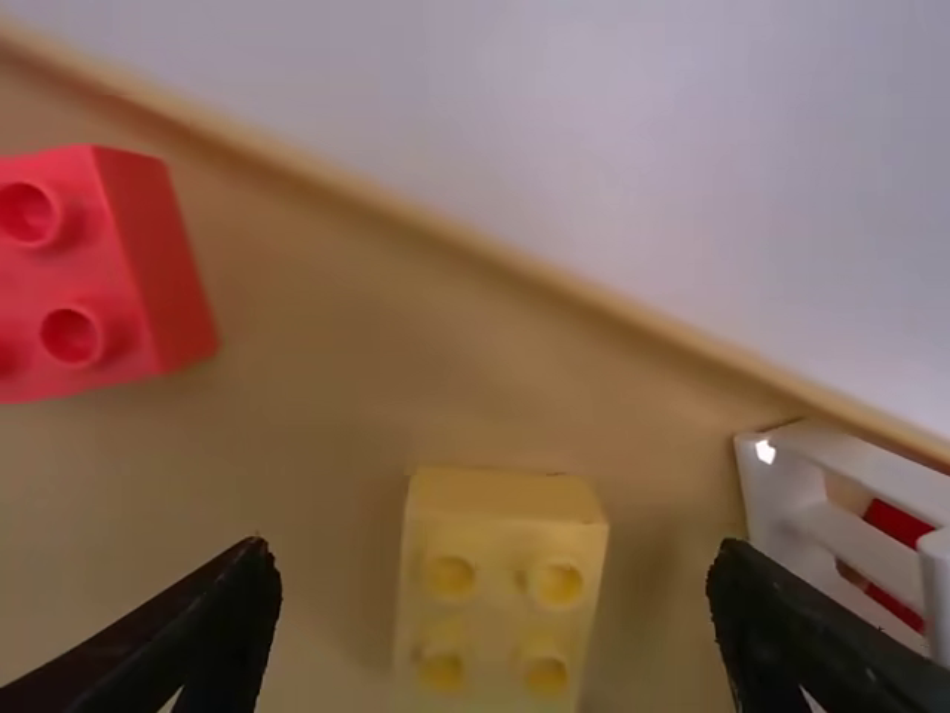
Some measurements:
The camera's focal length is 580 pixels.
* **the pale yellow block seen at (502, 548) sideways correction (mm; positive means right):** 2
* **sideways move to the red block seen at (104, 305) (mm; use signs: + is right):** -54
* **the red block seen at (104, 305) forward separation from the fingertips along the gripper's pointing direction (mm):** 6
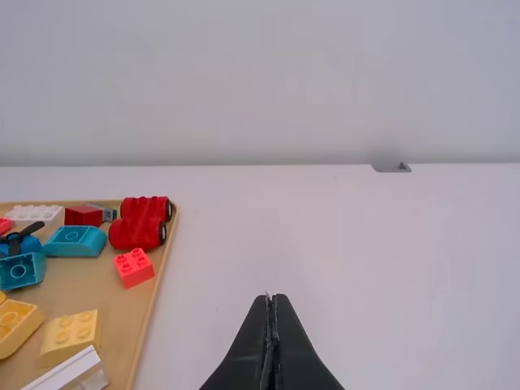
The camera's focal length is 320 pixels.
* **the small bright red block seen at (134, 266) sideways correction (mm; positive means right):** -139
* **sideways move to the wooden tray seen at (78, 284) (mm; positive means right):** -201
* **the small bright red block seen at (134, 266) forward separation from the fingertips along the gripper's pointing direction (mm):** 196
